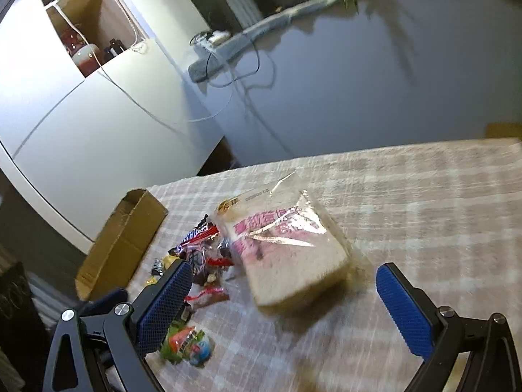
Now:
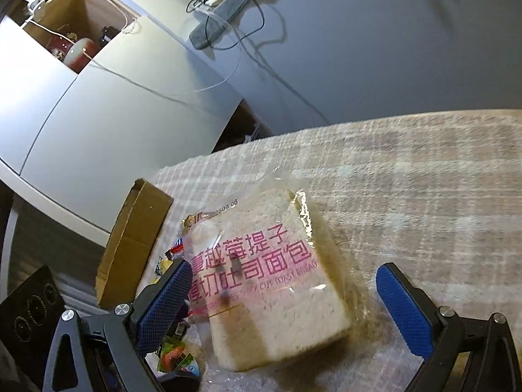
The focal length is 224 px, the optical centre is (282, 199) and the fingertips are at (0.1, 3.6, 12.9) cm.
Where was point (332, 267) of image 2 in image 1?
[332, 232]
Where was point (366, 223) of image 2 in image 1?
[348, 212]
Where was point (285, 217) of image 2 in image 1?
[299, 204]
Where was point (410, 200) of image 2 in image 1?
[375, 197]
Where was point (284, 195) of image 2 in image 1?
[295, 192]
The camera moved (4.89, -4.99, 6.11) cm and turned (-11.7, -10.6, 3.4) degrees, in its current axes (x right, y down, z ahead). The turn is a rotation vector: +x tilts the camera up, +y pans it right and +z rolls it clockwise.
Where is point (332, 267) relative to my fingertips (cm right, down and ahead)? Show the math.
Same point in image 1: (332, 232)
Lens distortion: small
Without the rotation = (332, 232) rotated by (11.7, 10.6, -3.4) degrees = (378, 182)
Shift in y = 182 − 267 = -85 px
Pixels from centre = 182 − 199 = -17 px
Depth = (focal length × move down − pixels from centre × move ahead) ÷ shift = (224 × (-4.99) − (-17) × 6.11) ÷ (-85) = (-1117.76 − (-103.87)) ÷ (-85) = -1013.89 ÷ (-85) = 11.9 cm
Right of the camera ≈ 2.9 cm
Down from the camera ≈ 3.8 cm
Offset = (right, down, depth) − fingertips = (2.9, 3.8, 11.9) − (0.1, 3.6, 12.9) = (2.8, 0.2, -1.0) cm
Would closing now pinch that exact spot? maybe
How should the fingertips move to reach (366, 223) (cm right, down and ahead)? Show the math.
Same point in image 1: (348, 212)
Lens distortion: small
Without the rotation = (348, 212) rotated by (11.7, 10.6, -3.4) degrees = (397, 159)
Shift in y = 159 − 223 = -64 px
Pixels from centre = 159 − 199 = -40 px
Depth = (focal length × move down − pixels from centre × move ahead) ÷ shift = (224 × (-4.99) − (-40) × 6.11) ÷ (-64) = (-1117.76 − (-244.4)) ÷ (-64) = -873.36 ÷ (-64) = 13.6 cm
Right of the camera ≈ 5.4 cm
Down from the camera ≈ 1.5 cm
Offset = (right, down, depth) − fingertips = (5.4, 1.5, 13.6) − (0.1, 3.6, 12.9) = (5.3, -2.1, 0.7) cm
Would closing now pinch that exact spot? no
